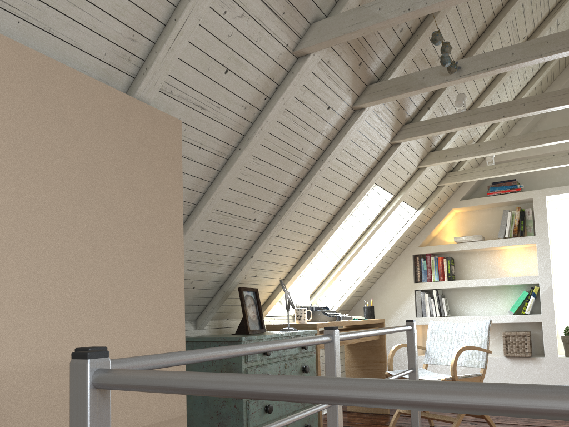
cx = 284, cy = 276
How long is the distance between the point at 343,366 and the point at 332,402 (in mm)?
4412

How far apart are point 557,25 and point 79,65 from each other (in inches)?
131

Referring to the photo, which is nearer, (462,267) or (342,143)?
(342,143)

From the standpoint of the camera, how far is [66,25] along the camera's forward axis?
51.1 inches

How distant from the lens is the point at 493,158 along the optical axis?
3.81 m

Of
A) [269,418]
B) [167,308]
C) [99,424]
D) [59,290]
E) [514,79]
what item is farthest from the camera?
[514,79]

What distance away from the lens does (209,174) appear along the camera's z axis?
6.81 ft

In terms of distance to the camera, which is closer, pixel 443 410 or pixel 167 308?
pixel 443 410

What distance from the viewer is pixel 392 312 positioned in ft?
15.2

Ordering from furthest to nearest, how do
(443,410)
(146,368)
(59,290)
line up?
(59,290), (146,368), (443,410)

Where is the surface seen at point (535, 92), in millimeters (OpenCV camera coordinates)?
(2033, -1494, 3960)

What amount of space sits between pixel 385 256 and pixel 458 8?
2167 mm

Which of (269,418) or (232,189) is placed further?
(269,418)

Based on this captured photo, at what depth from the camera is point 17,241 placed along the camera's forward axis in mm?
1152

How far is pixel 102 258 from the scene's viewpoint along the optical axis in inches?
53.6

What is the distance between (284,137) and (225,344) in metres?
1.02

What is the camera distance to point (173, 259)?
5.27 feet

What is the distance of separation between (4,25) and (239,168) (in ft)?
3.45

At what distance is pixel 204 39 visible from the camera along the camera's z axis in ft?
5.26

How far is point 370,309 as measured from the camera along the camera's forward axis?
415 centimetres

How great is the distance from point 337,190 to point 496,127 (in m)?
1.73

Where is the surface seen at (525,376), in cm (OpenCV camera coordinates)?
(200, 82, 405)

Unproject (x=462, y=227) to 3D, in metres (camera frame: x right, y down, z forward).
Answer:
(1.66, -0.47, 4.56)
